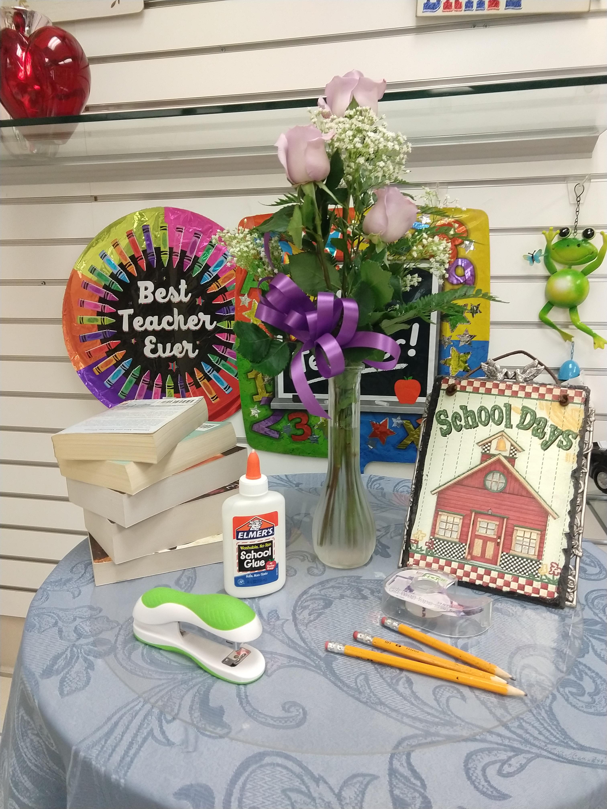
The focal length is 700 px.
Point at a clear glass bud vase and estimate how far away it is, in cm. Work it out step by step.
Location: (344, 482)
Edge pixels: (344, 566), (347, 366)
Size in pixels = √((347 - 344)² + (566 - 366)²) = 200 px
Physical size ≈ 22.6 cm
Distance = focal length · physical size / size in pixels = 700 · 22.6 / 200 = 79.1 cm
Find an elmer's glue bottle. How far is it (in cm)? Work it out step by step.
Location: (253, 537)
Edge pixels: (251, 597), (254, 451)
Size in pixels = √((254 - 251)² + (597 - 451)²) = 146 px
Physical size ≈ 15.1 cm
Distance = focal length · physical size / size in pixels = 700 · 15.1 / 146 = 72.4 cm
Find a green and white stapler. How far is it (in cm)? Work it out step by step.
Location: (210, 621)
Edge pixels: (136, 603), (264, 659)
Size in pixels = √((264 - 136)² + (659 - 603)²) = 140 px
Physical size ≈ 12.8 cm
Distance = focal length · physical size / size in pixels = 700 · 12.8 / 140 = 64.0 cm
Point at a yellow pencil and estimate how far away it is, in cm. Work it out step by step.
Location: (423, 668)
Edge pixels: (324, 644), (525, 694)
Size in pixels = √((525 - 324)² + (694 - 644)²) = 207 px
Physical size ≈ 18.5 cm
Distance = focal length · physical size / size in pixels = 700 · 18.5 / 207 = 62.6 cm
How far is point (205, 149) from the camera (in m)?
1.16
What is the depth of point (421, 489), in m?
0.82
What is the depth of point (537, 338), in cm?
111.4
